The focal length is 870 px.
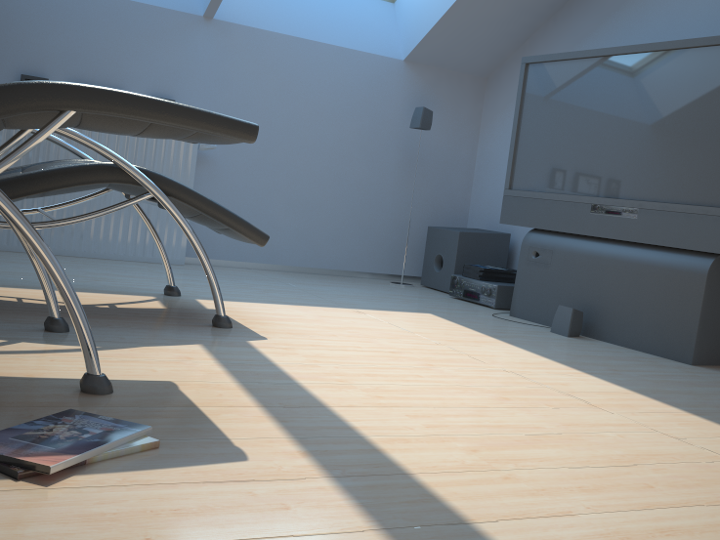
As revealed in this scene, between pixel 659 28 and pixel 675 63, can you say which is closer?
pixel 675 63

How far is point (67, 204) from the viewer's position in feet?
11.8

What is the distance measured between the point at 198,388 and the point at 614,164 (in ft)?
8.92

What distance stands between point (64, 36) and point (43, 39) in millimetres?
116

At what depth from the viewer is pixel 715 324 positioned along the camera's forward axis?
12.3 feet

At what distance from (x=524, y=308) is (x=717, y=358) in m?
1.12

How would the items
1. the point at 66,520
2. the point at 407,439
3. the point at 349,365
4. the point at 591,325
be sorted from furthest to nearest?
the point at 591,325, the point at 349,365, the point at 407,439, the point at 66,520

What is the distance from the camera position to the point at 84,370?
7.47ft

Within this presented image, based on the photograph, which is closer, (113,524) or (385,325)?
(113,524)

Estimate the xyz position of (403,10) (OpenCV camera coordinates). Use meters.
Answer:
(0.30, -1.78, 5.89)

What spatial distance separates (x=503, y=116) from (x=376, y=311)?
230 cm

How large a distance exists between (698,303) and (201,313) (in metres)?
2.10

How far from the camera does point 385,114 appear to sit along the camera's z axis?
19.1ft

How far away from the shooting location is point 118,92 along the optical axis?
2.06 m

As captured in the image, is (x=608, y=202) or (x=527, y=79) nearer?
(x=608, y=202)

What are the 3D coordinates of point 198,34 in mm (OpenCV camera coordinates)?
(-971, -1420, 5232)

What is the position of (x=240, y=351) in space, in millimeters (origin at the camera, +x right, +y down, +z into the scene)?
(-380, 258, 2794)

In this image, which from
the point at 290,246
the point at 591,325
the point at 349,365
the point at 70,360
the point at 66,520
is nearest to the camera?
the point at 66,520

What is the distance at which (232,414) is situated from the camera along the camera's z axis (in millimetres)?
2020

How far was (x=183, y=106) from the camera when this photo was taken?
2.14 m

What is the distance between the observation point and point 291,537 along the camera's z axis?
53.1 inches

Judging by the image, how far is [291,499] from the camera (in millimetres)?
1514

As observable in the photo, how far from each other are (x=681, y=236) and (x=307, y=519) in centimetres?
290
